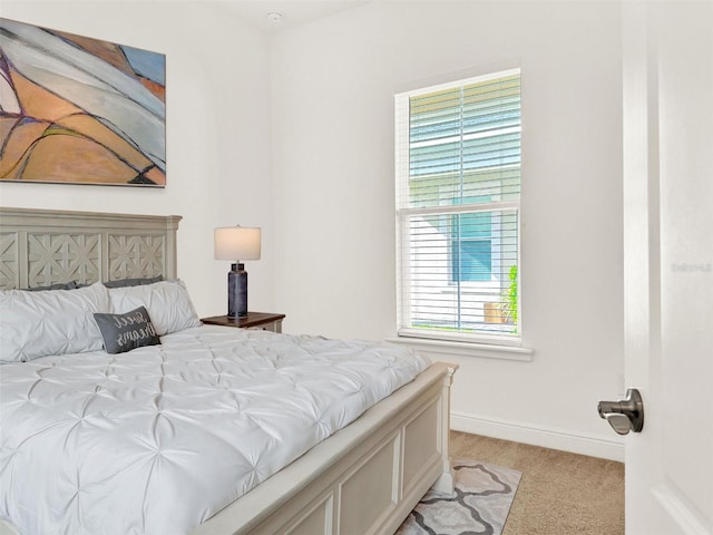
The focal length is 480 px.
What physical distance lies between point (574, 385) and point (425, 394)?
4.14 feet

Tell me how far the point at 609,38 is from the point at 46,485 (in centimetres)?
324

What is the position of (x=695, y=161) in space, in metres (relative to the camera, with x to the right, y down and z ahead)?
(0.38, -0.12, 0.53)

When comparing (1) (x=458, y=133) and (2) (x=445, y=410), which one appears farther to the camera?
(1) (x=458, y=133)

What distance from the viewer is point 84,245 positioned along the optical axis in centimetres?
289

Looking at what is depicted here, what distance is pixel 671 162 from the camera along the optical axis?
1.97ft

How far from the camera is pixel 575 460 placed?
276 centimetres

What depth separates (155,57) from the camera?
336 centimetres

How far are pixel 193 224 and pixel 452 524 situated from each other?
267 centimetres

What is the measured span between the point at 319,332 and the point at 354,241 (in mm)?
829

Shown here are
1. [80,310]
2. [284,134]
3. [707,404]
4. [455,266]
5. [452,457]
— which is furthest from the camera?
[284,134]

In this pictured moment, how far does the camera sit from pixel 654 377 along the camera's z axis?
0.65 metres

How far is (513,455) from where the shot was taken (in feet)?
9.36

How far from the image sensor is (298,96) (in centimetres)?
404

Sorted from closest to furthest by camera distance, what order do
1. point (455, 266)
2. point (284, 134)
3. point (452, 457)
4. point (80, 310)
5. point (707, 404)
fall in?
point (707, 404)
point (80, 310)
point (452, 457)
point (455, 266)
point (284, 134)

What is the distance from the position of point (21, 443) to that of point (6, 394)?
0.34m

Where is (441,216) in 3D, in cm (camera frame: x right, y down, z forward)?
(60, -36, 339)

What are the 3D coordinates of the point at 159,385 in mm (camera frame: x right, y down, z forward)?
(-684, 409, 1678)

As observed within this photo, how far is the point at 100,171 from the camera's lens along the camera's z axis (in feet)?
10.1

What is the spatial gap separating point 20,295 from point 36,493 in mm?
1390

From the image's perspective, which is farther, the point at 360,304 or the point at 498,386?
the point at 360,304

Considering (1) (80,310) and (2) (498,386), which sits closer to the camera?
(1) (80,310)

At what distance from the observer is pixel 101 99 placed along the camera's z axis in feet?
10.1
